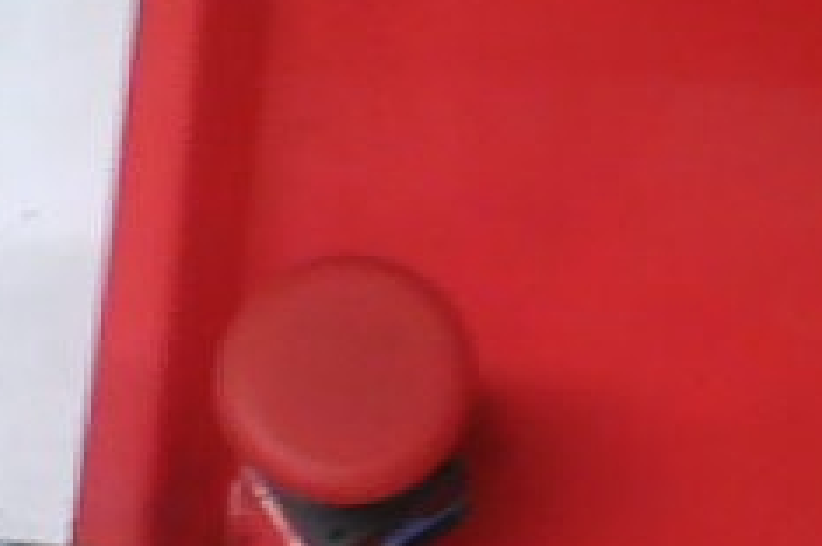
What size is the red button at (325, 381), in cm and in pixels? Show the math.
True size: about 3.7 cm
Edge pixels: (218, 381), (470, 381)
Size in the image = 470 - 218 = 252 px
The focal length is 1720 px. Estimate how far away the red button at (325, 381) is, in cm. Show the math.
Distance from the camera = focal length * true size / size in the image = 1720 * 3.7 / 252 = 25.3 cm
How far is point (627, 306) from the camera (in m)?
0.334
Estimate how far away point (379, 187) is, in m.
0.345
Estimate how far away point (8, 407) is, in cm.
33.2
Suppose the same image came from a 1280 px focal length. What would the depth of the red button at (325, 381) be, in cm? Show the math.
Distance from the camera = focal length * true size / size in the image = 1280 * 3.7 / 252 = 18.8 cm
